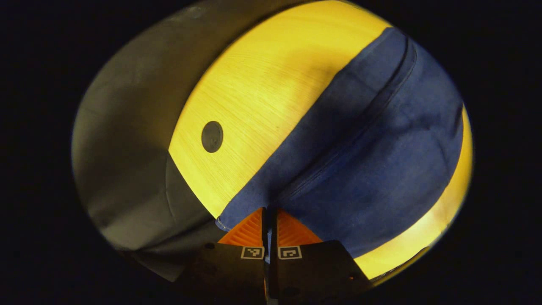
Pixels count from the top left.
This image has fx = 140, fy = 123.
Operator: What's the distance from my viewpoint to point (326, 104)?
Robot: 11.1 cm
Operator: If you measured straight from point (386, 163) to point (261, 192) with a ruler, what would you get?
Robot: 13.7 cm
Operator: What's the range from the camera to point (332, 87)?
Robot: 10.6 cm
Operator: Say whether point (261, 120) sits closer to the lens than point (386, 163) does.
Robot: no
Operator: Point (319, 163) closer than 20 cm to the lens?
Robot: yes
